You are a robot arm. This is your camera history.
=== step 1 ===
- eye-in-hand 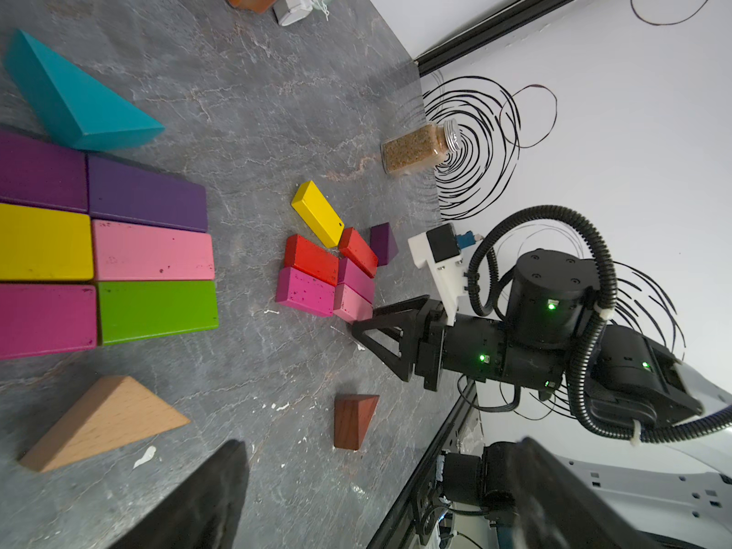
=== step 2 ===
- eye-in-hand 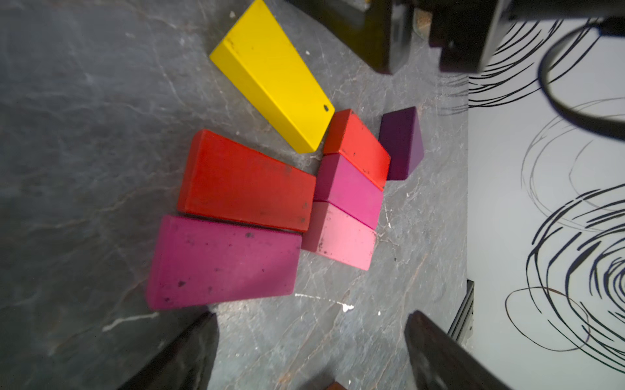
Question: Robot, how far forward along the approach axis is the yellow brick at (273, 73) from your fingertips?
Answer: About 4.8 cm.

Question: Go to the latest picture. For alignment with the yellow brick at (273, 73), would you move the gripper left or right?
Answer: Left.

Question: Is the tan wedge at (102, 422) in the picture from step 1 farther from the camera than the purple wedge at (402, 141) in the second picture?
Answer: No.

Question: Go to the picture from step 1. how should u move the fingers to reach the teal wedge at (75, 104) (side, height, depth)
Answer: Left: 13.7 cm, up: 9.1 cm, forward: 9.5 cm.

